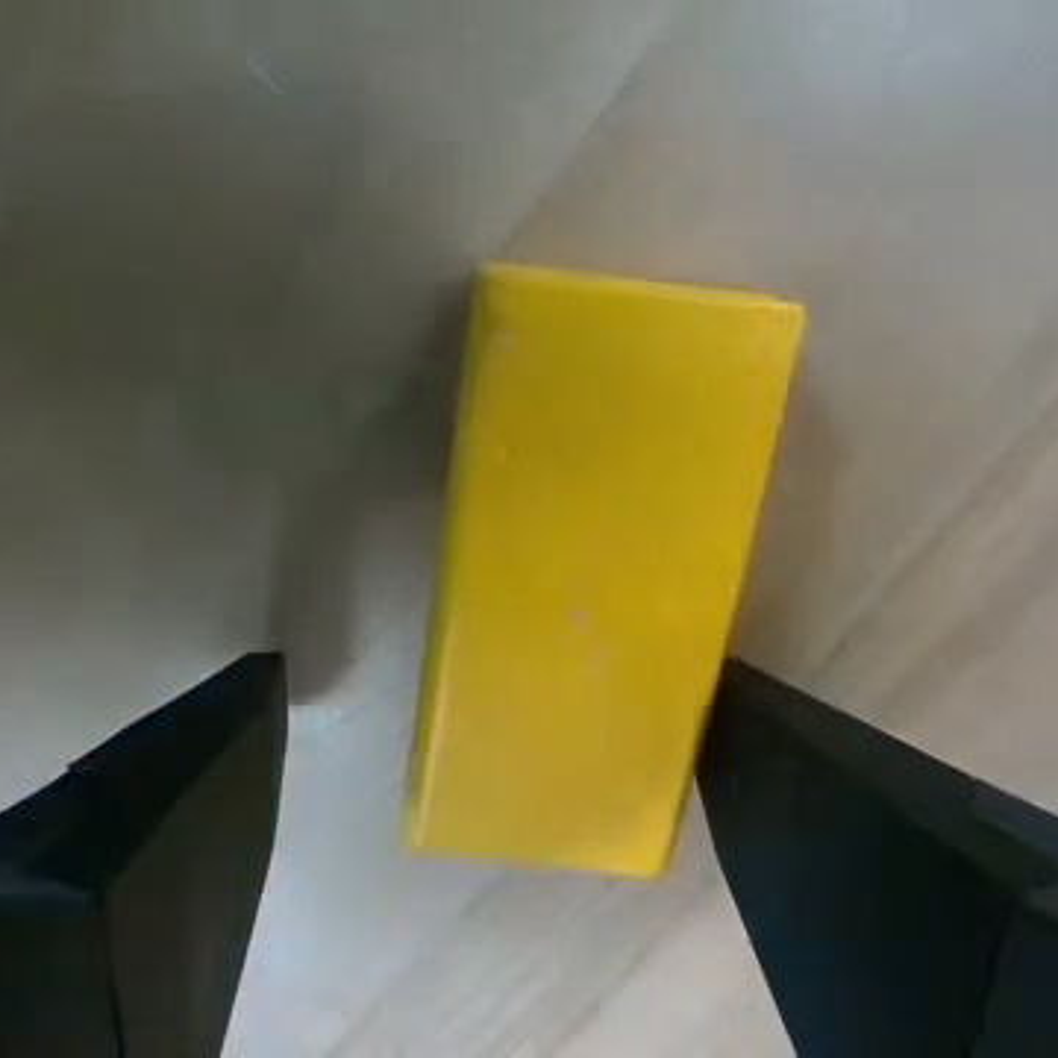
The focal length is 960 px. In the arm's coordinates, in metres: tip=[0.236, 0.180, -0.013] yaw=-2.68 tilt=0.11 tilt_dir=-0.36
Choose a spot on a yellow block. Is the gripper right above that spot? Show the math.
Yellow block: pixel (603, 568)
Where the gripper would land: (506, 703)
Offset right in the picture ~ 0.008 m
Offset up in the picture ~ 0.021 m
Picture right, in the arm's axes = (cos(yaw), sin(yaw)) = (cos(-2.68), sin(-2.68)) = (-0.895, -0.445)
Picture up, in the arm's axes = (-sin(yaw), cos(yaw)) = (0.445, -0.895)
Move = offset right * picture right + offset up * picture up = 0.008 * (-0.895, -0.445) + 0.021 * (0.445, -0.895) = (0.002, -0.022) m
Target = tip + move = (0.236, 0.180) + (0.002, -0.022) = (0.238, 0.158) m
Distance to move = sqrt(0.002**2 + (-0.022)**2) = 0.022 m
Lined up (within 0.02 m)? 0.022 >= 0.02, so no
